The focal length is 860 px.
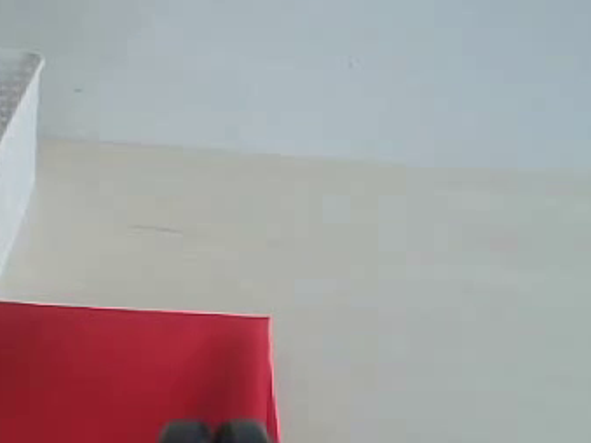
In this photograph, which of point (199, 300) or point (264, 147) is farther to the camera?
point (264, 147)

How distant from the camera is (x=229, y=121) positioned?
2.256 ft

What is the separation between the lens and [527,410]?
45.5 centimetres

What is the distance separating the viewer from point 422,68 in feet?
2.186

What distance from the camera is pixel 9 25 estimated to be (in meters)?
0.644

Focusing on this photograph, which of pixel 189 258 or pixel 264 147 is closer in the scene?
pixel 189 258

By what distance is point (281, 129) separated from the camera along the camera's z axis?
69.2cm

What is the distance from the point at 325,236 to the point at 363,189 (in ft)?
0.271

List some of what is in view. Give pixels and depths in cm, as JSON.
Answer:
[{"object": "bare table", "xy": [525, 367], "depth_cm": 48.8}]

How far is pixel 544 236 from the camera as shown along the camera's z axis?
626 millimetres

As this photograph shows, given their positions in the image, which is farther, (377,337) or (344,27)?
(344,27)

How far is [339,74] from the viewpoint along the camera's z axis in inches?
26.27

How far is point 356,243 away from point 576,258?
0.481 feet

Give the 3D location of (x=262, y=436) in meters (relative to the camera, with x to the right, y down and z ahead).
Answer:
(-0.004, 0.028, 0.110)

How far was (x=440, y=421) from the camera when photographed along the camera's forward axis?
0.438m

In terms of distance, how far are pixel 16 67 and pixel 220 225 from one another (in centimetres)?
18.4

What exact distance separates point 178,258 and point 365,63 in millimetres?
225

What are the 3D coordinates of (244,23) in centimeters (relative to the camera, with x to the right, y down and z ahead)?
(-3.8, -14.8, 64.6)
